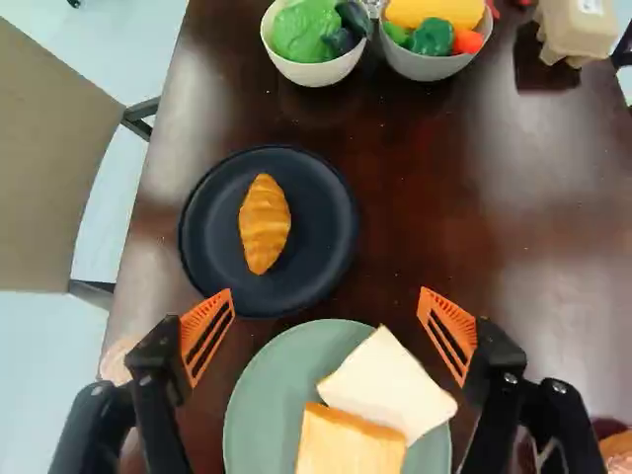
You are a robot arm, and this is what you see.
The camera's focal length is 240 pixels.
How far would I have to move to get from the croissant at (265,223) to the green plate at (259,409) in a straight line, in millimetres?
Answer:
The distance is about 229 mm.
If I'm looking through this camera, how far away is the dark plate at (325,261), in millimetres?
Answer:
326 mm, roughly.
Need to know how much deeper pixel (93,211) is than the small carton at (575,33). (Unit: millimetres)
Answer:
Close to 881 mm.
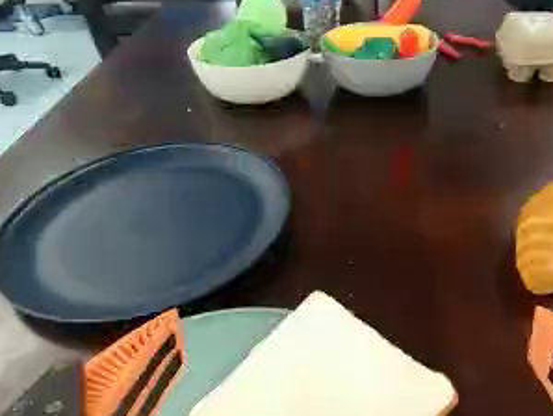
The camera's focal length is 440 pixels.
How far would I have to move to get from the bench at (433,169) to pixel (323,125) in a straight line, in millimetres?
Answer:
The distance is about 163 mm.
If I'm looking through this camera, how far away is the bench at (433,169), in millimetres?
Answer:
463 mm, roughly.
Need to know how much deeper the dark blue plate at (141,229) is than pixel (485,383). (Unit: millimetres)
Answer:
Close to 172 mm.
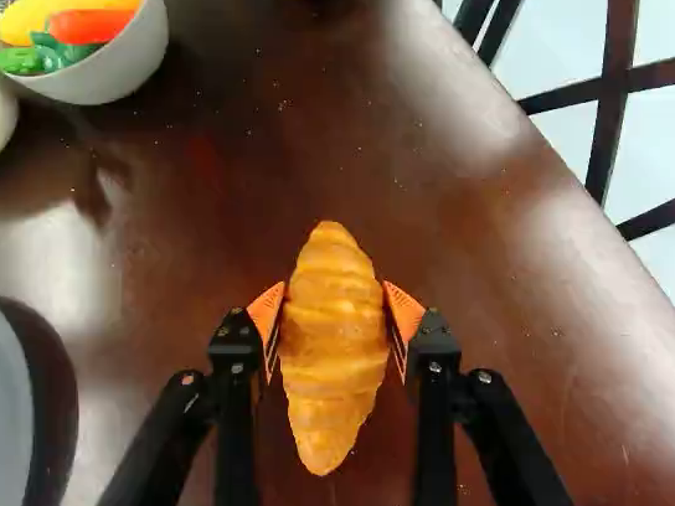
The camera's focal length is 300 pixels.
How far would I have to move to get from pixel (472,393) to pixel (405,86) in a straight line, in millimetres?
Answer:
The distance is about 258 mm.
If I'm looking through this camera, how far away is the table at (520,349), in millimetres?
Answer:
201 mm, roughly.
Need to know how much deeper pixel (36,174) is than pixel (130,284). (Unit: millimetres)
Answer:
Close to 43 mm.
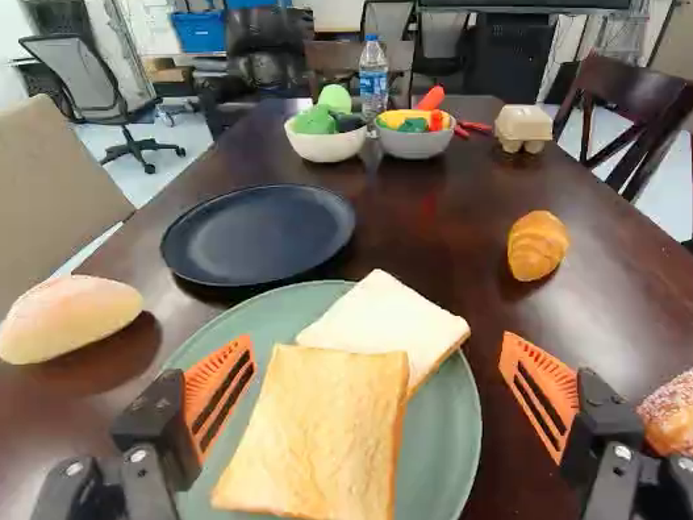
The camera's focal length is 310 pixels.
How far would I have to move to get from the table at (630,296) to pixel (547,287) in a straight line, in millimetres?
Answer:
The distance is about 87 mm.
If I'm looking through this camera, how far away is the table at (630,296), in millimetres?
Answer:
311 mm, roughly.
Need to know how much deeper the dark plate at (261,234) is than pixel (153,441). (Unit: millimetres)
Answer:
Close to 346 mm.
